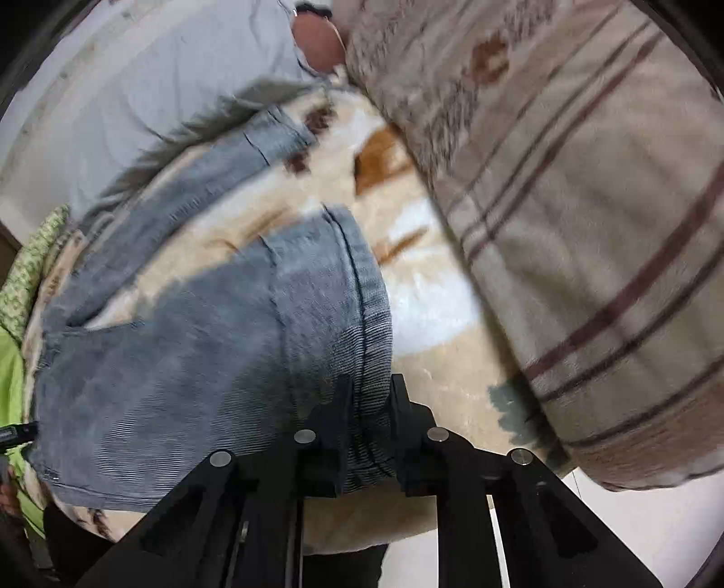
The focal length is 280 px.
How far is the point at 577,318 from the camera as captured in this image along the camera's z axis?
106 millimetres

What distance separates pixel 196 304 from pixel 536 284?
22.4 cm

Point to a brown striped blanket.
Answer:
(588, 204)

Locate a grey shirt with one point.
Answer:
(159,82)

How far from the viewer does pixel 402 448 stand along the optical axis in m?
0.072

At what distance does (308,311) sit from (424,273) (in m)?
0.080

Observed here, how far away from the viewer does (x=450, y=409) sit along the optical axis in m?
0.150

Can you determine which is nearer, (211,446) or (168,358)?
(211,446)

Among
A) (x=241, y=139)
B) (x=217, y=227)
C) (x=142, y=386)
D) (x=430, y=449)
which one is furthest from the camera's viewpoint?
(x=241, y=139)

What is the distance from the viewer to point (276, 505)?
0.049m

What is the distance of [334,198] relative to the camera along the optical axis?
0.780 feet

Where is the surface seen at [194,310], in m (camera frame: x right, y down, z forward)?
(-0.126, -0.001, 0.178)

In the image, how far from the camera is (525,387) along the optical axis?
0.472 ft

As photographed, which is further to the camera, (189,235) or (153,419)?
(189,235)

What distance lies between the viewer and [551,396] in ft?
0.381

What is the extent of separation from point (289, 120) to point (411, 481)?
463mm

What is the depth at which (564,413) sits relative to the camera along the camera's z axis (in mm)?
108

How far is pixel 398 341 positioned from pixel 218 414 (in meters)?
0.118

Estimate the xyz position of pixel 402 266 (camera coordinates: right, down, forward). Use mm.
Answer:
(24, -30, 188)
